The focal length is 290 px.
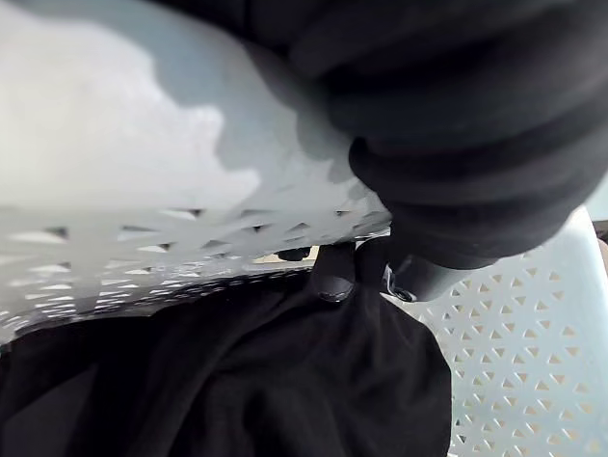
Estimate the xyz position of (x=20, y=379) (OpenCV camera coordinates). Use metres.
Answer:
(-0.119, 0.063, 0.122)

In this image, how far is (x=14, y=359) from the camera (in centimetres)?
12.5

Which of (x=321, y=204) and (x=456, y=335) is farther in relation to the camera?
(x=456, y=335)

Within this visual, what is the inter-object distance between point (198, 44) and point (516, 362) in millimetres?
239

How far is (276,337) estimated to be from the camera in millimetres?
142

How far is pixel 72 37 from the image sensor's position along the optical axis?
0.04 m

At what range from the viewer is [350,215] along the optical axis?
0.299ft

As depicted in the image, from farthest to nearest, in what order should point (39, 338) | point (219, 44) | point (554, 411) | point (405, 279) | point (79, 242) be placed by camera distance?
point (554, 411) → point (39, 338) → point (405, 279) → point (79, 242) → point (219, 44)

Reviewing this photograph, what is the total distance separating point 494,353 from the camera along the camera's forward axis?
0.640 feet

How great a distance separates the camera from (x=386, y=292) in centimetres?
12.0

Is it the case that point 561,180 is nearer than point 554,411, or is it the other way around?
point 561,180

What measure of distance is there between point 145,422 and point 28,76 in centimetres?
12.1

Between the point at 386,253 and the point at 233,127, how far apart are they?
78 mm

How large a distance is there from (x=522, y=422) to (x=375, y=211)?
0.658 feet

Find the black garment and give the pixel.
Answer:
(235, 382)

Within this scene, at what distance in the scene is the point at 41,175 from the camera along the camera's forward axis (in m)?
0.04

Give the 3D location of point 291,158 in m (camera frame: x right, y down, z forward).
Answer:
(-0.003, -0.015, 0.063)

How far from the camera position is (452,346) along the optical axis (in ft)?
0.70
